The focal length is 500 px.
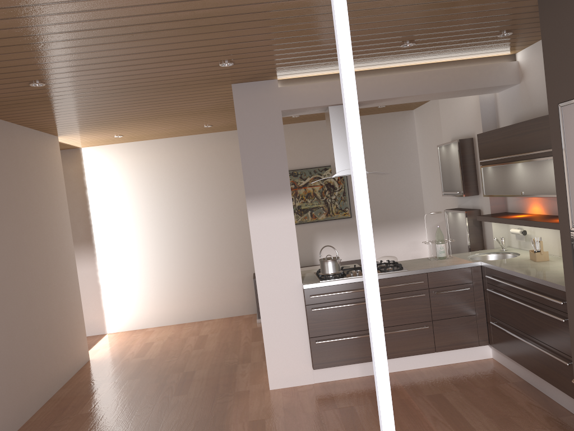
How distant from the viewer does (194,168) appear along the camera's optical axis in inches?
283

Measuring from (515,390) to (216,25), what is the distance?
11.1ft

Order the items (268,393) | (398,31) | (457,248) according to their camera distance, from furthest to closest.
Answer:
1. (457,248)
2. (268,393)
3. (398,31)

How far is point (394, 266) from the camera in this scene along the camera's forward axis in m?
4.63

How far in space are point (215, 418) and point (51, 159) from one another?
11.4 feet

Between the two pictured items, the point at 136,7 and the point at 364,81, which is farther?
the point at 364,81

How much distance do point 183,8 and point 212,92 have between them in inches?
80.4

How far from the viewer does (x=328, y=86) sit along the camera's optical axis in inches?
171

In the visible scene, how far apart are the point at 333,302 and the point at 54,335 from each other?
9.72 feet

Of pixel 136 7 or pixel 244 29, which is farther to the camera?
pixel 244 29

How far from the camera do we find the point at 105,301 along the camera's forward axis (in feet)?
23.6

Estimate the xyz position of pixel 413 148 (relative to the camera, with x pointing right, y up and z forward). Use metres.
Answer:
(1.88, 0.99, 7.38)

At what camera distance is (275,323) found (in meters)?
4.39

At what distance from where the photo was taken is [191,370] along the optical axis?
5.19m

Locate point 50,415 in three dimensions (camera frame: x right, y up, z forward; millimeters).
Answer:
(-2116, -1785, 4452)

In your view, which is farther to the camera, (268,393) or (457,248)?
(457,248)

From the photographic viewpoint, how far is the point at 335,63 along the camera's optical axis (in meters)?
3.99

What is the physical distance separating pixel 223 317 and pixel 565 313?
500 centimetres

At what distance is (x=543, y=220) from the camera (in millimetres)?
3915

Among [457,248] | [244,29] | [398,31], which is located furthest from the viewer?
[457,248]

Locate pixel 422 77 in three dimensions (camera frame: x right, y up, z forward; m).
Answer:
(1.20, 1.21, 4.38)

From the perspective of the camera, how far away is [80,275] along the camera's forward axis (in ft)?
23.5

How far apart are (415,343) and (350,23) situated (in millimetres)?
2768
